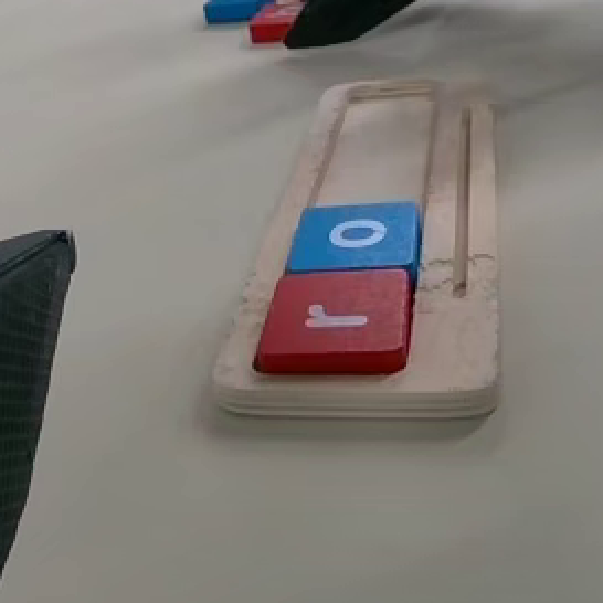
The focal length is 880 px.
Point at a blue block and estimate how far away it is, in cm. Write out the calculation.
Pixel: (350, 235)
Endpoints: (297, 232), (418, 243)
Apparent span = sqrt((418 - 297)^2 + (243 - 232)^2) = 121 px
Real span: about 3.2 cm
Depth = focal length * real span / apparent span = 880 * 3.2 / 121 = 23.3 cm
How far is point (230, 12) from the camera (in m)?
0.43
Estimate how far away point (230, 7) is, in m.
0.43
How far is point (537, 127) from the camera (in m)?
0.29
